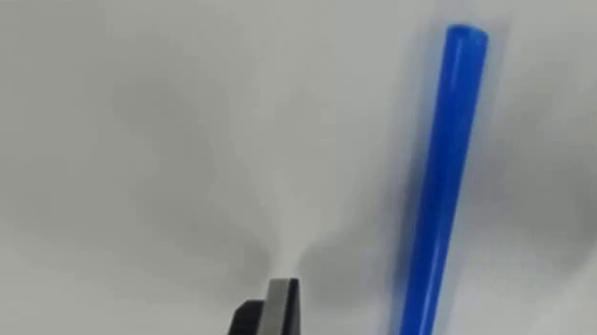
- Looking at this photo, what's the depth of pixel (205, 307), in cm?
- 16.7 centimeters
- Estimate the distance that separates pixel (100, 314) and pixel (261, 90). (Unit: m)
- 0.073 meters
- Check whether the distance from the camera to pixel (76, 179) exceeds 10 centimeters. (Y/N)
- Y
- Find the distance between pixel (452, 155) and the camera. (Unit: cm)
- 14.5 centimeters
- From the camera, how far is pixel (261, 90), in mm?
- 140 millimeters
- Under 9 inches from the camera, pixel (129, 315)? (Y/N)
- Y
